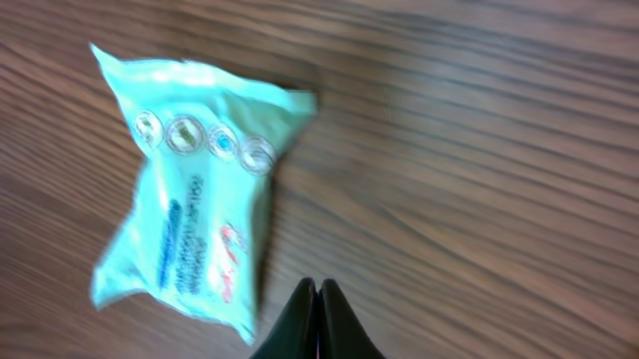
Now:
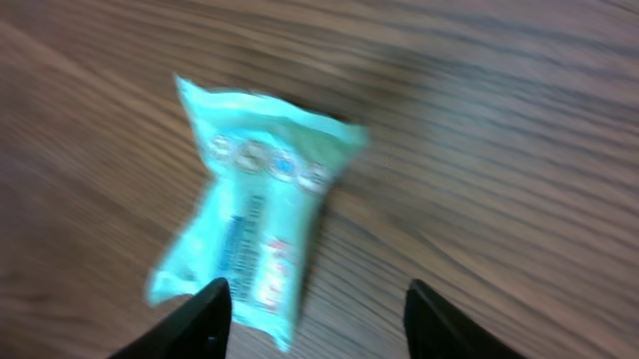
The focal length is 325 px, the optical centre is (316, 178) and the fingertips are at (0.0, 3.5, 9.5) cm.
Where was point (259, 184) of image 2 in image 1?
[198, 165]
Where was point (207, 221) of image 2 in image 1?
[144, 210]
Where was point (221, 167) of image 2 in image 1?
[151, 147]
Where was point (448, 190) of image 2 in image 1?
[412, 160]
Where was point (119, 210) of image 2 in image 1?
[57, 205]
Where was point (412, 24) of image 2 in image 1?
out of view
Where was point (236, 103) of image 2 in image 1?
[159, 73]
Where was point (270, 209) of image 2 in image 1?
[213, 192]
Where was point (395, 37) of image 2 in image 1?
out of view
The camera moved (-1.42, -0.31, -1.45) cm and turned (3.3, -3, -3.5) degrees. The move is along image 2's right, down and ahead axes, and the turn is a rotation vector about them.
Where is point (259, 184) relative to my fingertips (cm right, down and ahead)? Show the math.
Match in image 1: (198, 165)
Lens distortion: small
With the camera's turn undone = (198, 165) rotated by (-3.3, 3, 3.5) degrees = (217, 177)
Disparity in x = 217 - 259 = -42 px
Pixels from centre = 217 - 316 = -99 px
Depth = (focal length * move right - pixels from centre * move ahead) / disparity = (325 * (-1.42) - (-99) * (-1.45)) / (-42) = (-461.5 - 143.55) / (-42) = -605.05 / (-42) = 14.4 cm
Right of the camera = (x - centre x) * depth / focal length = (259 - 316) * 14.4 / 325 = -2.5 cm
Down from the camera = (y - centre y) * depth / focal length = (184 - 178) * 14.4 / 325 = 0.3 cm
Offset = (right, down, depth) - fingertips = (-2.5, 0.3, 14.4) - (0.0, 3.5, 9.5) = (-2.5, -3.2, 4.9) cm
Would the fingertips close on that exact spot? no
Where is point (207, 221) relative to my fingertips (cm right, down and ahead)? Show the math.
Match in image 1: (144, 210)
Lens distortion: small
With the camera's turn undone = (144, 210) rotated by (-3.3, 3, 3.5) degrees = (162, 218)
Disparity in x = 162 - 207 = -45 px
Pixels from centre = 162 - 316 = -154 px
Depth = (focal length * move right - pixels from centre * move ahead) / disparity = (325 * (-1.42) - (-154) * (-1.45)) / (-45) = (-461.5 - 223.3) / (-45) = -684.8 / (-45) = 15.2 cm
Right of the camera = (x - centre x) * depth / focal length = (207 - 316) * 15.2 / 325 = -5.1 cm
Down from the camera = (y - centre y) * depth / focal length = (221 - 178) * 15.2 / 325 = 2.0 cm
Offset = (right, down, depth) - fingertips = (-5.1, 2.0, 15.2) - (0.0, 3.5, 9.5) = (-5.1, -1.5, 5.7) cm
Would the fingertips close on that exact spot? no
